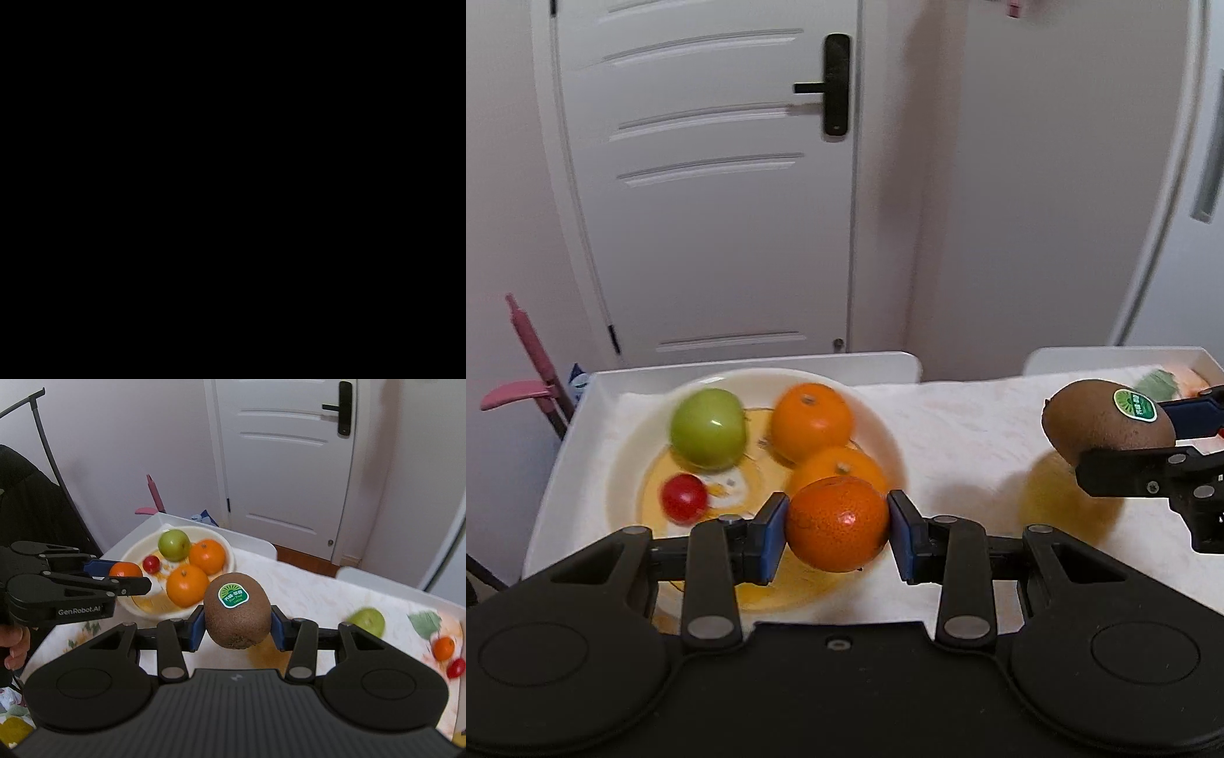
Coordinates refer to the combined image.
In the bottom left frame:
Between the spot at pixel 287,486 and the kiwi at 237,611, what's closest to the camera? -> the kiwi at 237,611
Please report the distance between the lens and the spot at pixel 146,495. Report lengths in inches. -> 36.7 inches
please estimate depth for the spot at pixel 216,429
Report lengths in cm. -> 111.9 centimeters
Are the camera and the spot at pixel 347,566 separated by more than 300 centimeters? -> nope
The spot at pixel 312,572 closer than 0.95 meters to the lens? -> nope
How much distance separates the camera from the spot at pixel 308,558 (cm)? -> 140.4 centimeters
